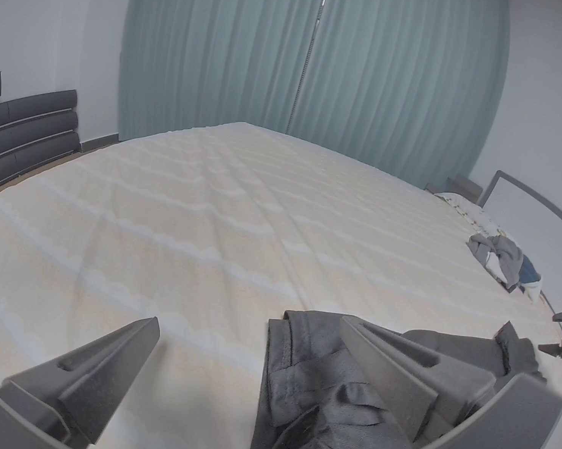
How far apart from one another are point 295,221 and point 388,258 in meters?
0.168

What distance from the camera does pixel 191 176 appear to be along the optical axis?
32.9 centimetres

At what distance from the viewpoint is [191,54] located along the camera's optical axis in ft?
3.868

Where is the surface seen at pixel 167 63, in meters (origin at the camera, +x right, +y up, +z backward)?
(-0.920, 1.422, -1.220)

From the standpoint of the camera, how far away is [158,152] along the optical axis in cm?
38.6

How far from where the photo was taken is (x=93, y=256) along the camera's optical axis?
0.437ft

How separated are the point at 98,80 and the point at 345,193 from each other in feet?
7.300

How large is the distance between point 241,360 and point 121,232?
0.587 ft

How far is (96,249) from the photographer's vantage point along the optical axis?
140 millimetres

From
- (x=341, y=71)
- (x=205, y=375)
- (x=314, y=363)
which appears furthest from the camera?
(x=341, y=71)

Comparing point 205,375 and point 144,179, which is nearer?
point 205,375

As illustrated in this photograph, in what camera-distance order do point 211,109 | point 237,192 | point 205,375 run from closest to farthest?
point 205,375 → point 237,192 → point 211,109

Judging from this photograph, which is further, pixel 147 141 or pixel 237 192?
pixel 147 141

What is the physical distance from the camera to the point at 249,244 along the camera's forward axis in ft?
0.753

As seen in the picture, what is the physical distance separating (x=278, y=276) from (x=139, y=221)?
175 millimetres

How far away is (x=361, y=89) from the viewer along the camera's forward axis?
1213mm

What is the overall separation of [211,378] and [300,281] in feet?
0.422

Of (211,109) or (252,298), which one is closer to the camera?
(252,298)

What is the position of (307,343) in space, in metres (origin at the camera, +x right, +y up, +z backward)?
(0.024, -0.093, -0.141)

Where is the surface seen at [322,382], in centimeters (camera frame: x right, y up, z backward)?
(3.3, -11.2, -11.7)

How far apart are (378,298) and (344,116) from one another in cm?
145.1

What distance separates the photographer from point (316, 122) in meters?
1.370

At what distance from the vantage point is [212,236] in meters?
0.216
